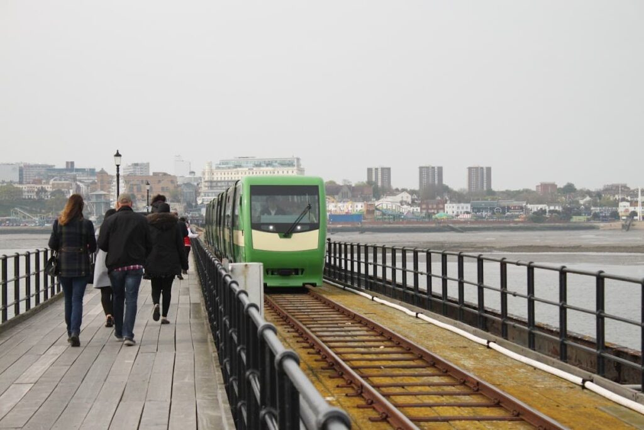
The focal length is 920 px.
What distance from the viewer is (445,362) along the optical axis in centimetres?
1029

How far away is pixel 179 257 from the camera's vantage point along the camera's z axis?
12922mm

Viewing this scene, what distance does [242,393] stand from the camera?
595 centimetres

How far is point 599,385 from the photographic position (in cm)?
918

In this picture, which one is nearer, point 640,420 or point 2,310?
point 640,420

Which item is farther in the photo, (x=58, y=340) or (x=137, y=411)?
(x=58, y=340)

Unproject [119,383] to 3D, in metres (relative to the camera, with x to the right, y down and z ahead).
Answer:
(-1.81, 1.51, 8.27)

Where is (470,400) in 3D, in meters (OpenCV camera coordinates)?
(1.40, 1.76, 8.74)

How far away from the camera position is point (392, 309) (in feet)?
59.9

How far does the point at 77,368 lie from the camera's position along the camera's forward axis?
9188mm

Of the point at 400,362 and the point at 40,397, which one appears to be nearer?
the point at 40,397

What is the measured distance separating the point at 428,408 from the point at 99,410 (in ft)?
9.87

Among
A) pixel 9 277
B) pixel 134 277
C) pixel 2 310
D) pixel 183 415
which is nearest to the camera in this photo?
pixel 183 415

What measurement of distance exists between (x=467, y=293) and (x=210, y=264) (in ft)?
117

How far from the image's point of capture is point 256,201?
22.8 metres

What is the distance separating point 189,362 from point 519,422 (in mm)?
3441

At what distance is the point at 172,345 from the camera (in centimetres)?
1077

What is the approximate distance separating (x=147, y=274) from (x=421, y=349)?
4.00 metres

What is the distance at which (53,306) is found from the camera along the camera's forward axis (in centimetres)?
1652

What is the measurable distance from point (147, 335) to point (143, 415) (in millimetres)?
5003

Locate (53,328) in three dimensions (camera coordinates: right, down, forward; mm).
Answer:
(-3707, 1573, 12758)

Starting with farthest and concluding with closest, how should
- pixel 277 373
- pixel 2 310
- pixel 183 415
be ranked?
pixel 2 310 → pixel 183 415 → pixel 277 373

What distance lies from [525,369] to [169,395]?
465 cm
